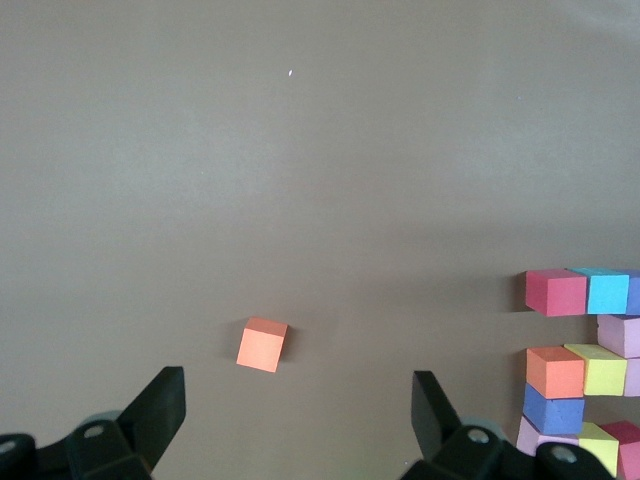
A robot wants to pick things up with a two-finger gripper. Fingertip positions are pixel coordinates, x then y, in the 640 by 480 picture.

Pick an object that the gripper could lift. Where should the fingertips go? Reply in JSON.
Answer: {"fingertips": [[238, 336], [287, 348]]}

